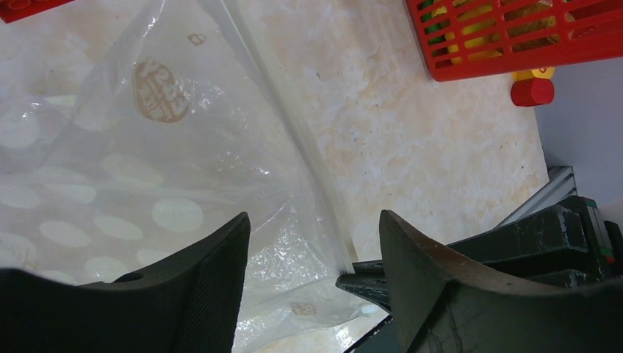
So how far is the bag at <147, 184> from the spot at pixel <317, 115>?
17.9 centimetres
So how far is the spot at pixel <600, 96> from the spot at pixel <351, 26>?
44.1 centimetres
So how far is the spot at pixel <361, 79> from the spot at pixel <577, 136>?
45.3 centimetres
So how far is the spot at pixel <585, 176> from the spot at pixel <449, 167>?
33.6 centimetres
